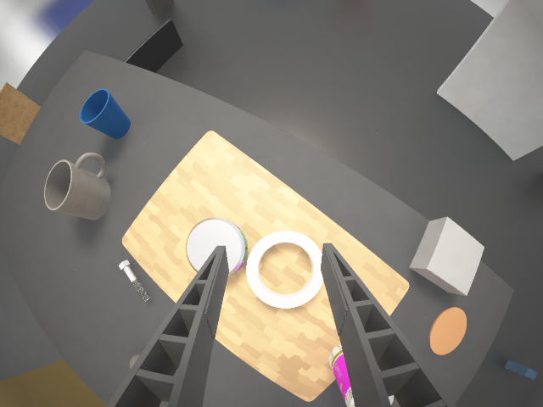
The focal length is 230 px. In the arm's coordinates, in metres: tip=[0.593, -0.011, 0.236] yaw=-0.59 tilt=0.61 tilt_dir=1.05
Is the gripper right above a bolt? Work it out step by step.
Bolt: at (134, 279)
Spot straight below the gripper: (280, 253)
Offset right in the picture ~ -0.235 m
Offset up in the picture ~ -0.048 m
Picture right, in the arm's axes = (cos(yaw), sin(yaw)) = (cos(-0.59), sin(-0.59)) = (0.831, -0.556)
Picture up, in the arm's axes = (-sin(yaw), cos(yaw)) = (0.556, 0.831)
Move = offset right * picture right + offset up * picture up = -0.235 * (0.831, -0.556) + (-0.048) * (0.556, 0.831) = (-0.222, 0.091) m
Goal = tip + move = (0.593, -0.011) + (-0.222, 0.091) = (0.371, 0.080) m
Length of the move = sqrt((-0.222)**2 + 0.091**2) = 0.240 m
Lined up (within 0.02 m)? 0.240 >= 0.02, so no
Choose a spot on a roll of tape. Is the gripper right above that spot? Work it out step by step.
Roll of tape: at (284, 298)
Spot straight below the gripper: (280, 253)
Offset right in the picture ~ 0.005 m
Offset up in the picture ~ -0.061 m
Picture right, in the arm's axes = (cos(yaw), sin(yaw)) = (cos(-0.59), sin(-0.59)) = (0.831, -0.556)
Picture up, in the arm's axes = (-sin(yaw), cos(yaw)) = (0.556, 0.831)
Move = offset right * picture right + offset up * picture up = 0.005 * (0.831, -0.556) + (-0.061) * (0.556, 0.831) = (-0.030, -0.053) m
Goal = tip + move = (0.593, -0.011) + (-0.030, -0.053) = (0.563, -0.064) m
Length of the move = sqrt((-0.030)**2 + (-0.053)**2) = 0.061 m
Lined up (within 0.02 m)? 0.061 >= 0.02, so no
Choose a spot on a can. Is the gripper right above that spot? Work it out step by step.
Can: at (213, 236)
Spot straight below the gripper: (280, 253)
Offset right in the picture ~ -0.089 m
Offset up in the picture ~ 0.022 m
Picture right, in the arm's axes = (cos(yaw), sin(yaw)) = (cos(-0.59), sin(-0.59)) = (0.831, -0.556)
Picture up, in the arm's axes = (-sin(yaw), cos(yaw)) = (0.556, 0.831)
Move = offset right * picture right + offset up * picture up = -0.089 * (0.831, -0.556) + 0.022 * (0.556, 0.831) = (-0.062, 0.068) m
Goal = tip + move = (0.593, -0.011) + (-0.062, 0.068) = (0.531, 0.057) m
Length of the move = sqrt((-0.062)**2 + 0.068**2) = 0.092 m
Lined up (within 0.02 m)? 0.092 >= 0.02, so no
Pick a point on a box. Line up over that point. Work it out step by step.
Box: at (448, 256)
Spot straight below the gripper: (280, 253)
Offset right in the picture ~ 0.244 m
Offset up in the picture ~ -0.022 m
Picture right, in the arm's axes = (cos(yaw), sin(yaw)) = (cos(-0.59), sin(-0.59)) = (0.831, -0.556)
Picture up, in the arm's axes = (-sin(yaw), cos(yaw)) = (0.556, 0.831)
Move = offset right * picture right + offset up * picture up = 0.244 * (0.831, -0.556) + (-0.022) * (0.556, 0.831) = (0.191, -0.154) m
Goal = tip + move = (0.593, -0.011) + (0.191, -0.154) = (0.784, -0.165) m
Length of the move = sqrt(0.191**2 + (-0.154)**2) = 0.245 m
Lined up to begin with (within 0.02 m)? 0.245 >= 0.02, so no
